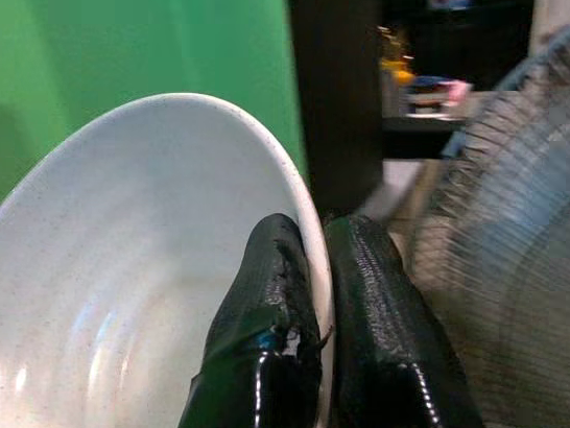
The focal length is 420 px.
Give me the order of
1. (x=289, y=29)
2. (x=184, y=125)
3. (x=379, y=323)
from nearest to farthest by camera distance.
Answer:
(x=379, y=323) < (x=184, y=125) < (x=289, y=29)

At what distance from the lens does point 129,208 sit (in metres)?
0.16

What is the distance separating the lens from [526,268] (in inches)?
11.44

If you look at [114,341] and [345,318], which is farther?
[114,341]

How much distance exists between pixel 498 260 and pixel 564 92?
0.384ft

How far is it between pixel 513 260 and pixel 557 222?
0.04m

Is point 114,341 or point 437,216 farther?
point 437,216

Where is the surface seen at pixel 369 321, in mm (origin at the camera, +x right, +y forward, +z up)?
(12, 62, -16)

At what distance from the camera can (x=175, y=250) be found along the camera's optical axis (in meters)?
0.16

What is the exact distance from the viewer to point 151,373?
0.15 m

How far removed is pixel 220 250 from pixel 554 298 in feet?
0.81

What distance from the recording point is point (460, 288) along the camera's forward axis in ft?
1.02

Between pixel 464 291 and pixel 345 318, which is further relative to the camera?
pixel 464 291

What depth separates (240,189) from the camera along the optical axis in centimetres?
13.1

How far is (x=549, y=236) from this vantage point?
0.920ft

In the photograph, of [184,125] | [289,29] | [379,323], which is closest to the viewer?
[379,323]

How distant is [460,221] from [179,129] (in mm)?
235

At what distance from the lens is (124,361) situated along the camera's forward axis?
155mm

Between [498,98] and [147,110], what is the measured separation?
228 millimetres

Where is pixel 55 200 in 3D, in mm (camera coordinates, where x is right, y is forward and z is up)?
(-86, 157, 5)

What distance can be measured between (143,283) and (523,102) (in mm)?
248

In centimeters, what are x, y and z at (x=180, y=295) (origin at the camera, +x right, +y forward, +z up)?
(-3.8, 15.4, -3.0)

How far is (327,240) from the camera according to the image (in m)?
0.08
